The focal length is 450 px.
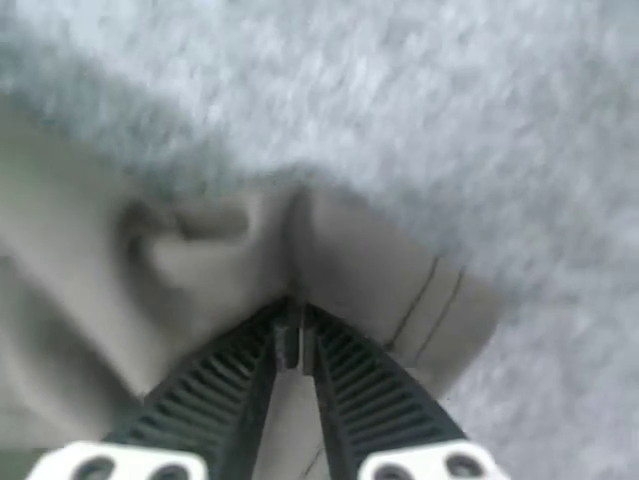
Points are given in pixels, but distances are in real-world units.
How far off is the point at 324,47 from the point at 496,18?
0.039m

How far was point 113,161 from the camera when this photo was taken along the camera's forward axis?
112mm

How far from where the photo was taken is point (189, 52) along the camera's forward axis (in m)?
0.104

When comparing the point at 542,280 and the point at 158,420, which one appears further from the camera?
the point at 542,280

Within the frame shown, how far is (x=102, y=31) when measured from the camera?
0.334 feet

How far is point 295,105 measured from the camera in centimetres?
10.8

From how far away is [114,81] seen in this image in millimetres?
106

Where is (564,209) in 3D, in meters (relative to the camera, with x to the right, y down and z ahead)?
(0.061, -0.008, 0.117)

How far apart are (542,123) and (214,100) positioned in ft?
0.259

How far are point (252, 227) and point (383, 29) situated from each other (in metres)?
0.055

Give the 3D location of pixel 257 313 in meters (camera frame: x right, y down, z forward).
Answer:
(-0.019, 0.020, 0.121)

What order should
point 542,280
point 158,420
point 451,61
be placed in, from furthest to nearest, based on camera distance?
point 542,280
point 451,61
point 158,420

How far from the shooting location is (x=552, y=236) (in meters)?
0.120

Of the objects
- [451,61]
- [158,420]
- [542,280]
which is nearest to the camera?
[158,420]

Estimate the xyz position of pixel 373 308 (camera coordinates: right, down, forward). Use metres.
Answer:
(0.012, 0.018, 0.121)

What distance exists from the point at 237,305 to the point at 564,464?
0.124 metres

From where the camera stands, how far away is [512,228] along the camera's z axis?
0.391 ft

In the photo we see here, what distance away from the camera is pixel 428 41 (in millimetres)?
102

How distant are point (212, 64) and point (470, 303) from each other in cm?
8.9

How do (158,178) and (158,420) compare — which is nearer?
(158,420)

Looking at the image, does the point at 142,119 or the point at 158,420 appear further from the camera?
the point at 142,119

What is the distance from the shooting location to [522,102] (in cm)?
10.7
